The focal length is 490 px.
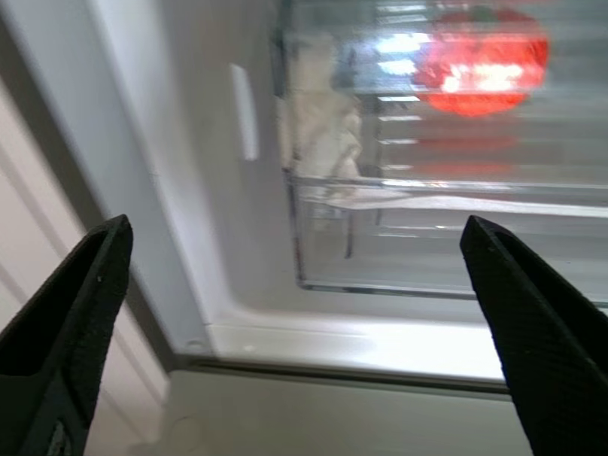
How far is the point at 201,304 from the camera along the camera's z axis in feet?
0.851

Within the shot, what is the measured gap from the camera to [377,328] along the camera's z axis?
0.264 meters

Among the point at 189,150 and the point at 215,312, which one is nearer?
the point at 189,150

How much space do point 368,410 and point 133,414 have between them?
0.259 metres

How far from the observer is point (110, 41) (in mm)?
143

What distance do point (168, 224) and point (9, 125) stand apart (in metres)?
0.078

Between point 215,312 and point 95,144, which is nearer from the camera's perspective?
point 95,144

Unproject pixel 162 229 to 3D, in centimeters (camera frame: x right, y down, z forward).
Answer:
(-6.3, 0.0, 21.1)

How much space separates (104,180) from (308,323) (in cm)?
13.4

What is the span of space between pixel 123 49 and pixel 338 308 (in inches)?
6.73

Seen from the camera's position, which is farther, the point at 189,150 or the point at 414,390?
the point at 414,390

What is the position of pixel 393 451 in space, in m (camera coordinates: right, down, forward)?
(0.048, 0.121, 0.266)

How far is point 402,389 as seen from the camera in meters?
0.291

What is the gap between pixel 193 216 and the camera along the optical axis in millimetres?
211

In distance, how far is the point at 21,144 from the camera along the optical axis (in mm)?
204

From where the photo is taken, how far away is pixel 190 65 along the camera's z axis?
0.538ft

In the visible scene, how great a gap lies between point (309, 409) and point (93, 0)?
0.232m

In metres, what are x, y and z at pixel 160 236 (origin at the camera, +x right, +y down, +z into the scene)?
(-0.065, 0.003, 0.214)

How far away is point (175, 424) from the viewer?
27.3 centimetres

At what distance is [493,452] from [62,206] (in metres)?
0.259

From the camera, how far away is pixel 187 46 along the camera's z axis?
15.9 centimetres
